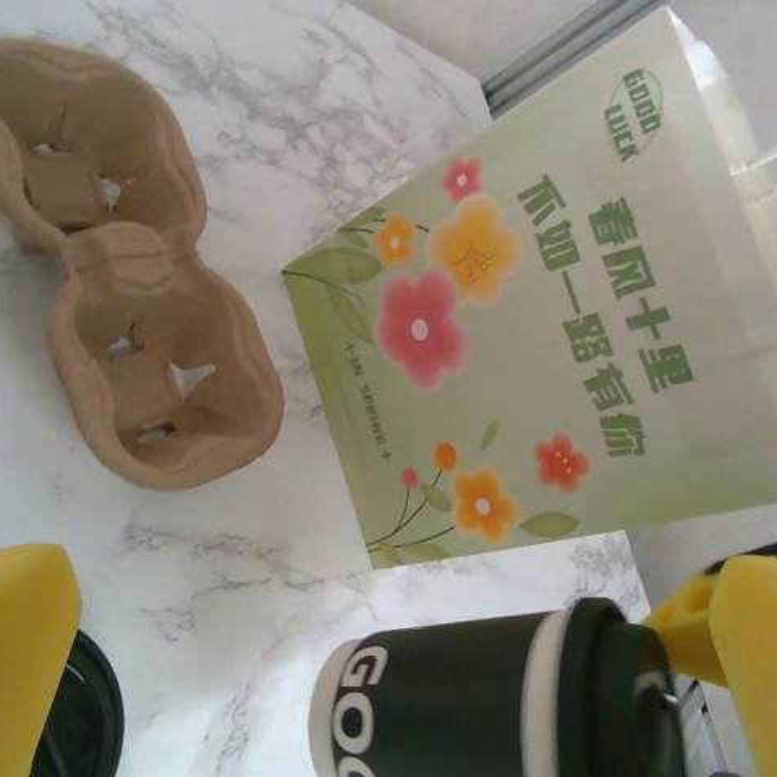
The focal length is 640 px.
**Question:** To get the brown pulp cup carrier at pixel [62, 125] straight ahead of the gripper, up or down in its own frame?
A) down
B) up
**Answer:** B

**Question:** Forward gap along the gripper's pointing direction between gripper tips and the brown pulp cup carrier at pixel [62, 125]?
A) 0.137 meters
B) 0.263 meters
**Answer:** B

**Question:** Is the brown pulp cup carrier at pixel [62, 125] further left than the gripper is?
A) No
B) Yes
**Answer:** B

